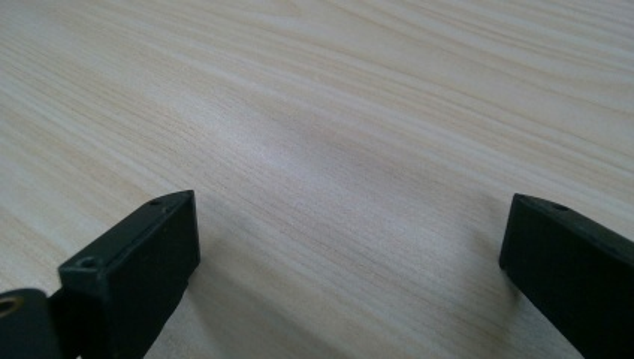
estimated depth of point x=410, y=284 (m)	0.096
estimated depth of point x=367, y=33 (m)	0.145
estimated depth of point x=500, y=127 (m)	0.121
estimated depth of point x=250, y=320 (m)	0.093
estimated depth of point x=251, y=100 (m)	0.128
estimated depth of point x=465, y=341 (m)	0.090
